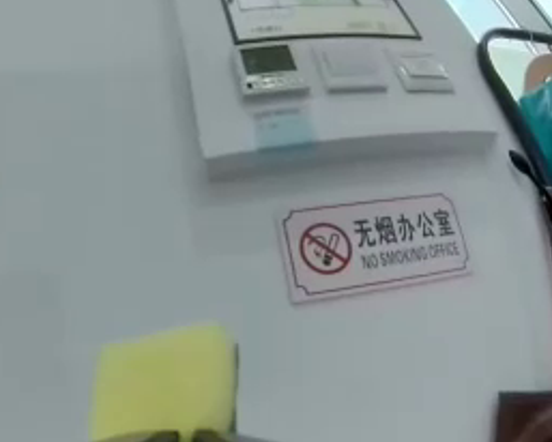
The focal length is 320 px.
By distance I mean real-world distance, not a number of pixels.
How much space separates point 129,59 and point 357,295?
483 mm

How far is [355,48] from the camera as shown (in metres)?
0.469

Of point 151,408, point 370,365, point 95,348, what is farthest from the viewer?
point 370,365

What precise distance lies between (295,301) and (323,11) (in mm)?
442

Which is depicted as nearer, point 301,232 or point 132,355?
point 132,355

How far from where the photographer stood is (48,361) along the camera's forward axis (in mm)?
292

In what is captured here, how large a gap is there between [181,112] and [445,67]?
0.405 meters

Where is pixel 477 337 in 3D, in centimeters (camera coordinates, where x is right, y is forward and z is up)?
(26.8, 39.4, -13.9)

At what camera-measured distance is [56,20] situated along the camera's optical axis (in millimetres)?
487

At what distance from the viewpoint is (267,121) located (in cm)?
40.2

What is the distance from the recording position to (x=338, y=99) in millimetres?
428

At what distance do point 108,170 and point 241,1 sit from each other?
0.345 m

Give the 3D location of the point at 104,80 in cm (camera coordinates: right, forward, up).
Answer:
(-25.4, 44.8, 23.0)

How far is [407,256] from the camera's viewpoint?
41.9cm

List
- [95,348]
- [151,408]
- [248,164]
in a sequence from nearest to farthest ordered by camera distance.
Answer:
[151,408] < [95,348] < [248,164]

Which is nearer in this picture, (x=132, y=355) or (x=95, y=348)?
(x=132, y=355)

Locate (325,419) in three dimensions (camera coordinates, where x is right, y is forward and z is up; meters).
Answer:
(0.065, 0.331, -0.218)

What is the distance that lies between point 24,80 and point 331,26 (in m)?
0.502

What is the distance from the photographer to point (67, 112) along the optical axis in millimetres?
419

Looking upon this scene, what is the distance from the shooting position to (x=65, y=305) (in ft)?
1.057

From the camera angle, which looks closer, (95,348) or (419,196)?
(95,348)

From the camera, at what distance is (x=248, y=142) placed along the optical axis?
1.273 ft

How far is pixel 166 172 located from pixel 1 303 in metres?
0.281
